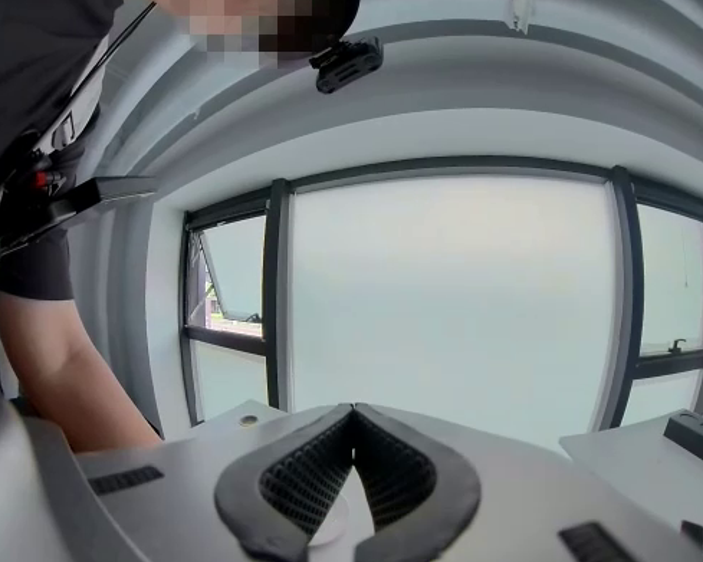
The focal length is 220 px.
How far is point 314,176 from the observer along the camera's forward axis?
3.285ft

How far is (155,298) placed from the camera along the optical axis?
1134 mm

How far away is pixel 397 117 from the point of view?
600mm

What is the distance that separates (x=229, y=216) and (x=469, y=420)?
1.64m

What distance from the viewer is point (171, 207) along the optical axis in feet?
4.00

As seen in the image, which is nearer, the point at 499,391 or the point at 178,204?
the point at 499,391

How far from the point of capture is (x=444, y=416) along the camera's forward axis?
2.684 ft

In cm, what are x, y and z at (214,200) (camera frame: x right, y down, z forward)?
(-85.5, -51.5, 120.9)

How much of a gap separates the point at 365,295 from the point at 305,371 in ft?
1.68

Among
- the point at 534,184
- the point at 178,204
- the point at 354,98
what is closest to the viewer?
the point at 354,98

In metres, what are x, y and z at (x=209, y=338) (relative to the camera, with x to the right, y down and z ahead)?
(-0.890, 0.349, 1.191)

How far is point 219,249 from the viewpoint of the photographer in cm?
139.9

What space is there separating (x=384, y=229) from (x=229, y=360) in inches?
47.46

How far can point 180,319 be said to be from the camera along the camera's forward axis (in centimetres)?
128.3

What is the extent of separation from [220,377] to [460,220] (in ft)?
5.46

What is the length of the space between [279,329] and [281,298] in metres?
0.15

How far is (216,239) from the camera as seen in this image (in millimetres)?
1392

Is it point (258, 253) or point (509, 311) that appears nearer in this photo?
point (509, 311)

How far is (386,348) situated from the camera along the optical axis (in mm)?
922

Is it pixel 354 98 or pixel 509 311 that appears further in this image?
pixel 509 311

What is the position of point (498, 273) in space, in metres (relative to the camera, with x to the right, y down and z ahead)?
(0.589, -0.035, 0.780)

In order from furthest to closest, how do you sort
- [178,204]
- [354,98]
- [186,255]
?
[186,255]
[178,204]
[354,98]

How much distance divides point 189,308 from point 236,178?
969 millimetres
